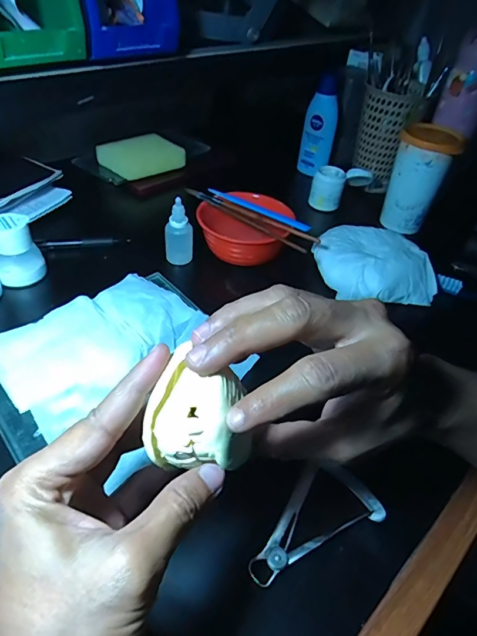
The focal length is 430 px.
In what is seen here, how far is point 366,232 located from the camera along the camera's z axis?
516 mm

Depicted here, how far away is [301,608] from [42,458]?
0.178 m

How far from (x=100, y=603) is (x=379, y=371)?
0.485 ft

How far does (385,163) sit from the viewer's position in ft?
2.099

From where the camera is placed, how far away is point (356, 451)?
0.235 meters

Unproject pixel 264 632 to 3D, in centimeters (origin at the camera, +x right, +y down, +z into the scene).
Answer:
(1.5, 17.9, 24.6)

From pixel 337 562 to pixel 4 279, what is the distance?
396mm

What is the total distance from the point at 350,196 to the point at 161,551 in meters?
0.627

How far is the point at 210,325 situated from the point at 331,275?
291 millimetres

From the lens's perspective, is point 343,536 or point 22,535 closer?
point 22,535

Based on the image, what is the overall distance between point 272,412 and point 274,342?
32 millimetres

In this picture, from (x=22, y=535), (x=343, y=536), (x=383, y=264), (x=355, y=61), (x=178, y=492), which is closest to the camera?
(x=22, y=535)

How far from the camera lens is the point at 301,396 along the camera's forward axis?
0.625 ft

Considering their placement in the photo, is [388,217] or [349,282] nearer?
[349,282]

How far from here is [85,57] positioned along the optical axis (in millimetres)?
403

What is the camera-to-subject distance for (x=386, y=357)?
7.93 inches

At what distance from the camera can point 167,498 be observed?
19.8 cm

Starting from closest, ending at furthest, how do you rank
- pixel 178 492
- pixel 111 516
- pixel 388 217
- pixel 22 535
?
1. pixel 22 535
2. pixel 178 492
3. pixel 111 516
4. pixel 388 217

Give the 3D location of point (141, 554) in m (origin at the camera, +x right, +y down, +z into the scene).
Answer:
(-0.039, 0.094, 0.173)

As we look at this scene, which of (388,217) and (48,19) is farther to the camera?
(388,217)

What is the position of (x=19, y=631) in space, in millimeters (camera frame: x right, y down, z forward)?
(-80, 114, 158)

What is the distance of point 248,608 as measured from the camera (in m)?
0.253

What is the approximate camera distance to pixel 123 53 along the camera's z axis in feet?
1.397
